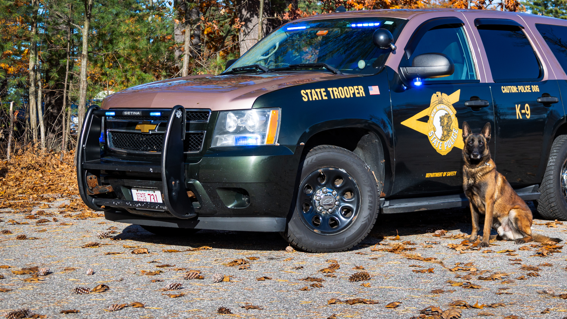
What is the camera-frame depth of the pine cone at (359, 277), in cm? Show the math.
Edges: (348, 278), (370, 276)
Physical size parallel to the image plane ≈ 14.9 cm
Size in pixels = sqrt((370 - 348)^2 + (278 - 276)^2) = 22 px
Focal length ≈ 760 px
Distance from the camera = focal length * physical size / size in pixels = 760 * 14.9 / 22 = 514.7 cm
